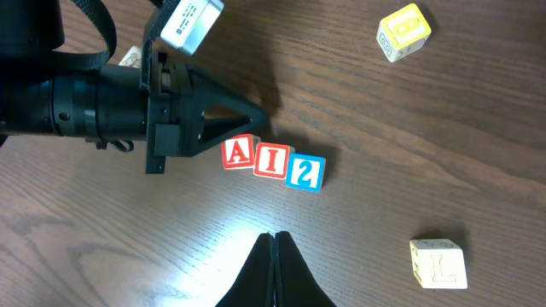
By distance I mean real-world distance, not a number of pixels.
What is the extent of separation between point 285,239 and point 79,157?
0.347m

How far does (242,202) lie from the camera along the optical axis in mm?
281

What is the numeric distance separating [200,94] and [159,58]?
57mm

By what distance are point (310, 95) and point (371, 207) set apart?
4.67 inches

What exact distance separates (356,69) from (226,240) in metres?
0.212

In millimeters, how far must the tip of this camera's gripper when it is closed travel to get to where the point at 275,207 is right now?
178

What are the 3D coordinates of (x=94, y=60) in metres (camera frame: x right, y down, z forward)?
(-0.120, -0.062, 0.187)

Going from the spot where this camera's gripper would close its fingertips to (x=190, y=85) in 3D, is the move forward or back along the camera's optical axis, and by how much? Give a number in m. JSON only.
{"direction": "forward", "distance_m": 0.101}

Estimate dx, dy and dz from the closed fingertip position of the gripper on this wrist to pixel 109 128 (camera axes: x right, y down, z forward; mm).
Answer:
(-112, -52, 98)

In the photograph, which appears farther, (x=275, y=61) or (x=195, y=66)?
(x=275, y=61)

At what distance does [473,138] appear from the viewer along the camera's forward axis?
0.231 meters

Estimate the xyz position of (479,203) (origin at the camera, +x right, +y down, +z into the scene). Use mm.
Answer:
(173, 43, 228)

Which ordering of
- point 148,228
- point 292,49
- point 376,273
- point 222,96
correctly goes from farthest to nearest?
point 148,228
point 292,49
point 376,273
point 222,96

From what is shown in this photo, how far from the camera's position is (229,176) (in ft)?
0.938

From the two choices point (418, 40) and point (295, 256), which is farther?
point (418, 40)

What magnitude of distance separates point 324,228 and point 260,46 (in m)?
0.192

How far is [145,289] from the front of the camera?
0.998ft

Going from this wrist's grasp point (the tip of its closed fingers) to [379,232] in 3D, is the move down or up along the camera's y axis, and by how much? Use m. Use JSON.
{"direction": "down", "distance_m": 0.037}

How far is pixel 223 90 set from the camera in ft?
0.743

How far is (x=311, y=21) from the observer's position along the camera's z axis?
0.273 meters

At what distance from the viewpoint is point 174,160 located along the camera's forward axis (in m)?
0.304

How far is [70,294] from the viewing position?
0.330 metres

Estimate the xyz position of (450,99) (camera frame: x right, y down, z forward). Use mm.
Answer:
(156, -46, 237)

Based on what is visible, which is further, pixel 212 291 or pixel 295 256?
pixel 212 291

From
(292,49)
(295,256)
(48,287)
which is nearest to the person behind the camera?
(295,256)

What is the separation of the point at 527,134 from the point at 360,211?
146 millimetres

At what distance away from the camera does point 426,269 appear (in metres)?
0.208
